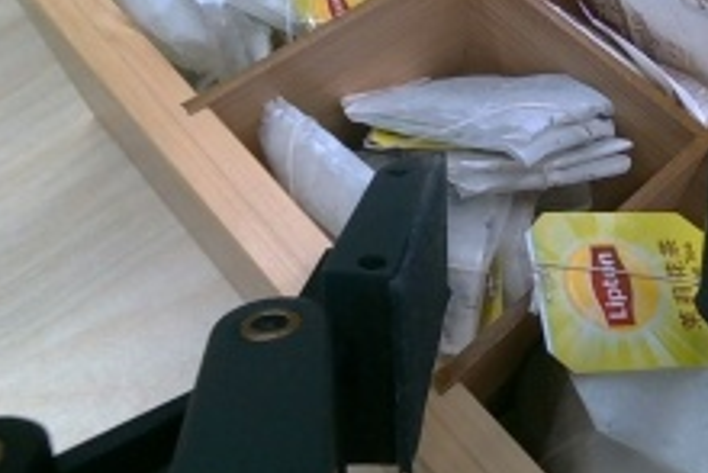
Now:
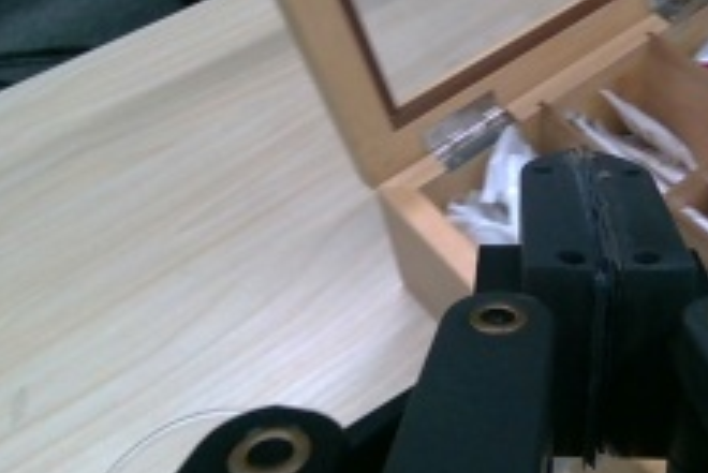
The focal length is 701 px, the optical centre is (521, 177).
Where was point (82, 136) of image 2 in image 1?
out of view
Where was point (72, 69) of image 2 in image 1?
out of view
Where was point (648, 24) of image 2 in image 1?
out of view
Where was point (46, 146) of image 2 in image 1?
out of view
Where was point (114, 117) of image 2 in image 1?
out of view
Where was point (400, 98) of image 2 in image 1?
out of view
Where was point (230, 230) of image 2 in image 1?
out of view
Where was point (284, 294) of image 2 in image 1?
out of view
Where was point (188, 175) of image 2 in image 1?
out of view
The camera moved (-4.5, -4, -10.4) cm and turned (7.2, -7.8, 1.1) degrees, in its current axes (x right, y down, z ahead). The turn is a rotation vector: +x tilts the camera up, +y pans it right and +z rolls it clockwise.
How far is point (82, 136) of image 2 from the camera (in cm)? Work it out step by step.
Same point in image 1: out of view, so can't triangulate
Depth by eye ≈ 40.7 cm
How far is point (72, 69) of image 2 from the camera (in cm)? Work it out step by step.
Same point in image 1: out of view, so can't triangulate
Depth by eye ≈ 44.5 cm
